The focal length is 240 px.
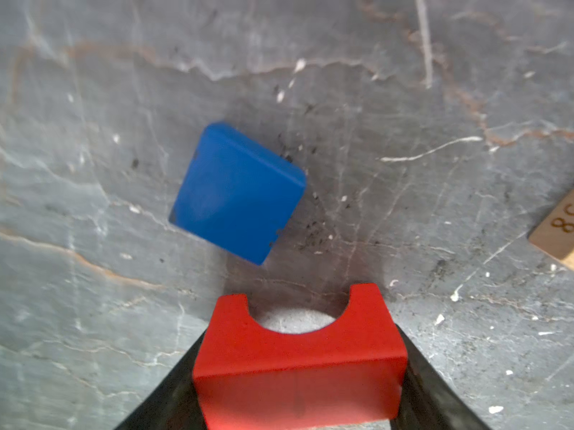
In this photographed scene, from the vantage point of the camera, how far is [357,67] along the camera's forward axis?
0.07m

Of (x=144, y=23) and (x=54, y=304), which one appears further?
(x=54, y=304)

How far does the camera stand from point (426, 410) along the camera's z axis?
6.2 centimetres

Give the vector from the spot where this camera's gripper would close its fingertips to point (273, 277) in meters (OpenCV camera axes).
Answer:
(-0.011, -0.024, 0.000)

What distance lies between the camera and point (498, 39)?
0.06 meters

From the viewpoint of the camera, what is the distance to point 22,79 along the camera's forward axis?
0.07 metres

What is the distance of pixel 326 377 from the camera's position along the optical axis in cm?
7.1

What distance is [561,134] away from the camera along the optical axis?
7.2 cm

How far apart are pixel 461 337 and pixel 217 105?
0.14m

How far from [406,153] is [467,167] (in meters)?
0.02

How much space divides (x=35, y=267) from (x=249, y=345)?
0.09 m

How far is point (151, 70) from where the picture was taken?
0.230ft

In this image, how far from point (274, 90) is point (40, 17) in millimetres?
63

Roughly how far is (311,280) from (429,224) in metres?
0.05

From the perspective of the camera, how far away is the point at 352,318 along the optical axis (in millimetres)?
81

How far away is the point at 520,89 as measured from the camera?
0.07 meters

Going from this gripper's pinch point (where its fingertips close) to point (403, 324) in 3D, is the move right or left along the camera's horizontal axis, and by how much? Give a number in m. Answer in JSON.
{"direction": "right", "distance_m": 0.045}

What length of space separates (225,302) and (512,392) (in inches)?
6.05

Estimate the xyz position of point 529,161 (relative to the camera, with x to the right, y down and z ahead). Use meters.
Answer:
(0.083, -0.017, 0.076)

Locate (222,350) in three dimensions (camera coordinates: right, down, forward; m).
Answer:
(-0.019, 0.038, 0.076)

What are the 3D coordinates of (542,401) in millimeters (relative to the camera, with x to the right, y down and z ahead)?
(138, 94, 124)

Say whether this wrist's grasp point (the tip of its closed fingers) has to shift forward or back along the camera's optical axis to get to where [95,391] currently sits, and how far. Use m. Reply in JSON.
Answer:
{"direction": "forward", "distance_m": 0.028}

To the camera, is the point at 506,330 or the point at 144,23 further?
the point at 506,330

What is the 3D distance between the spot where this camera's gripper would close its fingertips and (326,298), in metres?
0.02

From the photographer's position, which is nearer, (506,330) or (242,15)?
(242,15)
